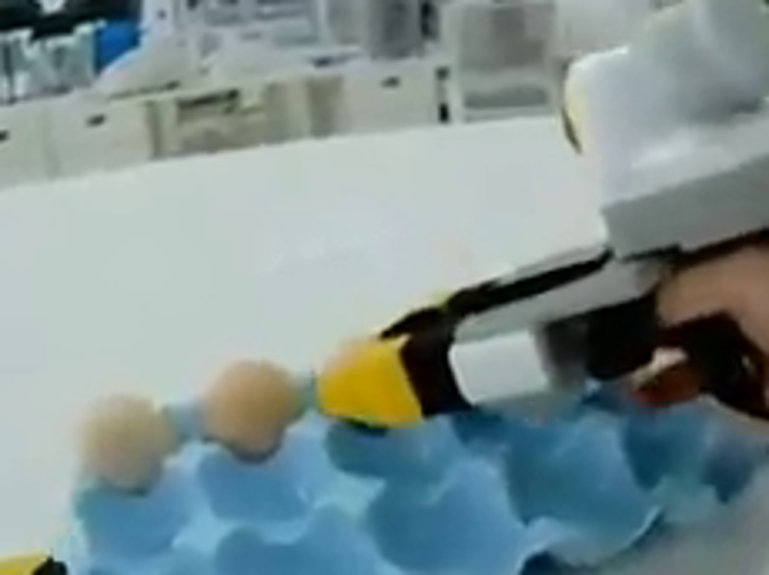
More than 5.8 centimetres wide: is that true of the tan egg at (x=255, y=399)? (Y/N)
N.
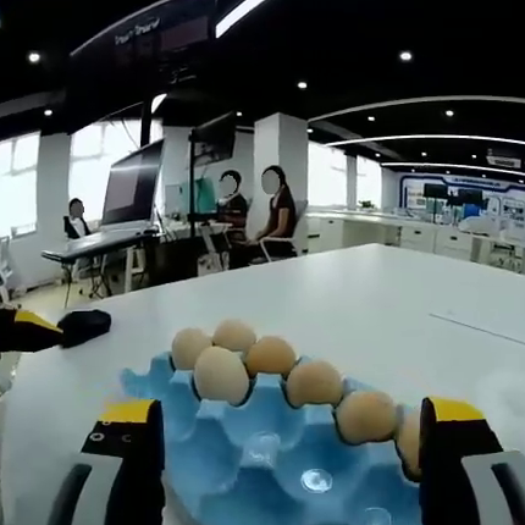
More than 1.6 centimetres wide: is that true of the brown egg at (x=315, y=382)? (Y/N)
Y.
